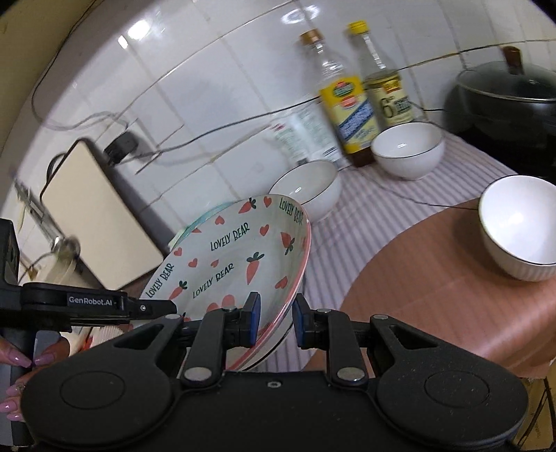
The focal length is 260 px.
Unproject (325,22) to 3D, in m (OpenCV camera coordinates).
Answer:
(0.092, -0.395, 0.338)

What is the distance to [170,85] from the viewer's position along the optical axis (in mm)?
402

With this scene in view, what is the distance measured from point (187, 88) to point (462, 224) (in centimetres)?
49.9

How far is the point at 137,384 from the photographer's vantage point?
0.158ft

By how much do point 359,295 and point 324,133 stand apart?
315 millimetres

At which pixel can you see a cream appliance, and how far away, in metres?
(97, 223), 0.529 metres

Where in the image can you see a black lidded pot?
(504, 101)

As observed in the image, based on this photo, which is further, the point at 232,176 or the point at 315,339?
the point at 232,176

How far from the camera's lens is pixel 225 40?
14.06 inches

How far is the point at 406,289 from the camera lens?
0.794 ft

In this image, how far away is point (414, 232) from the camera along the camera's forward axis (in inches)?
11.33

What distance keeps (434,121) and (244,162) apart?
43.3 centimetres

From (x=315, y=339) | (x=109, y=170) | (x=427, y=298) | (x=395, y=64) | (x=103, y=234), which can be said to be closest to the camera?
(x=315, y=339)

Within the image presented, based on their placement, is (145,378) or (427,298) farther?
(427,298)

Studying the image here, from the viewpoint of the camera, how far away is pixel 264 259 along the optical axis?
8.10 inches

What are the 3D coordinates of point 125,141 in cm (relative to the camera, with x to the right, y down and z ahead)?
(-28.7, -19.2, 41.5)

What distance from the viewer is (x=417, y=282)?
239 millimetres

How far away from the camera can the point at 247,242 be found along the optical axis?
23.2 cm

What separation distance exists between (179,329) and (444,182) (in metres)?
0.383
